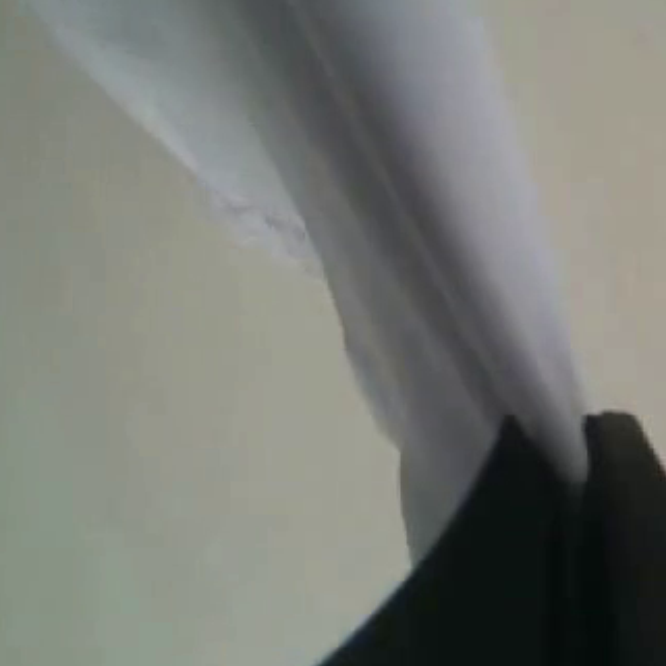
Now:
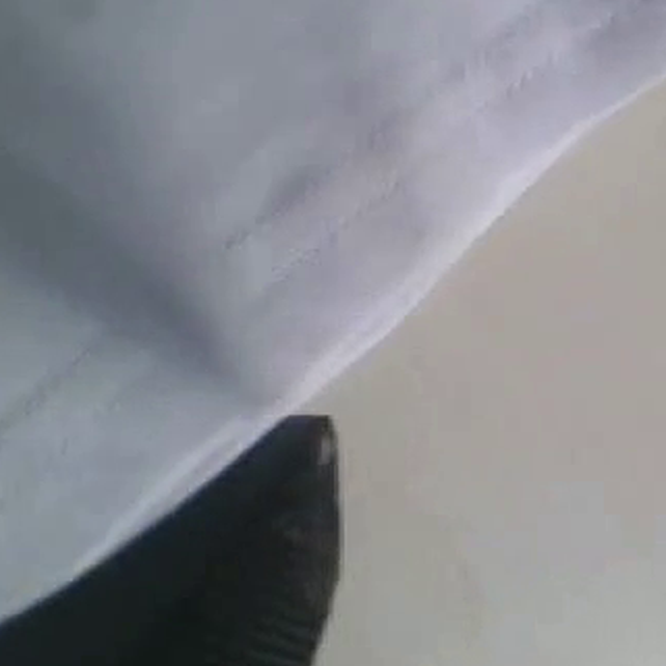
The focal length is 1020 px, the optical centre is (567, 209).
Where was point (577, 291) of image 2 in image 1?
[556, 27]
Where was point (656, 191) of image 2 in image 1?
[602, 0]
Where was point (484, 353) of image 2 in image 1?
[510, 34]
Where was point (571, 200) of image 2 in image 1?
out of view
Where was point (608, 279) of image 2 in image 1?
[570, 28]
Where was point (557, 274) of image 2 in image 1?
[550, 16]
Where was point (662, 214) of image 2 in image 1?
[601, 11]
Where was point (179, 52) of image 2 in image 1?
out of view
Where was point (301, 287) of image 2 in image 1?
out of view
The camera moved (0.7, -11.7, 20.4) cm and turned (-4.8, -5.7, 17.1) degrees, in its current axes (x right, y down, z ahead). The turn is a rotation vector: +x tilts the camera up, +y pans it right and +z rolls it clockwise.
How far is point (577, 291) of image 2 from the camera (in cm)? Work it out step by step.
Same point in image 1: (556, 27)
Lens distortion: small
With the camera's turn undone = (556, 27) rotated by (4.8, 5.7, -17.1) degrees = (590, -65)
Disparity in y = -65 - 291 = -356 px
Pixels from centre = -65 - 209 = -274 px
Depth = (focal length * move down - pixels from centre * move ahead) / disparity = (1020 * (-11.7) - (-274) * 20.4) / (-356) = (-11934 - (-5589.6)) / (-356) = -6344.4 / (-356) = 17.8 cm
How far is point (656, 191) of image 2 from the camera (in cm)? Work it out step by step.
Same point in image 1: (602, 0)
Lens distortion: small
With the camera's turn undone = (602, 0) rotated by (4.8, 5.7, -17.1) degrees = (627, -107)
Disparity in y = -107 - 191 = -298 px
Pixels from centre = -107 - 209 = -316 px
Depth = (focal length * move down - pixels from centre * move ahead) / disparity = (1020 * (-11.7) - (-316) * 20.4) / (-298) = (-11934 - (-6446.4)) / (-298) = -5487.6 / (-298) = 18.4 cm
